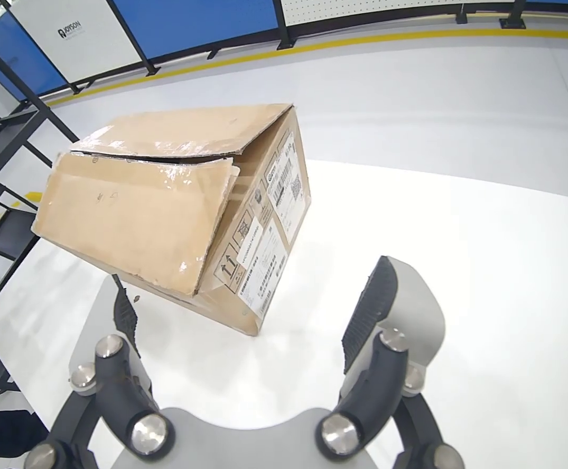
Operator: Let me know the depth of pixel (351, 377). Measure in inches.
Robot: 3.0
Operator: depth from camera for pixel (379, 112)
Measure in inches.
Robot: 54.4
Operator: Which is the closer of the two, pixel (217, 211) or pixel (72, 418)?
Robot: pixel (72, 418)
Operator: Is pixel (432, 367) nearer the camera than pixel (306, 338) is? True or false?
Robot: True
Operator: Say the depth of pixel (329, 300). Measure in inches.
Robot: 12.8
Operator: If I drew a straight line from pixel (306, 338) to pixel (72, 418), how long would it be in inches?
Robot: 10.7
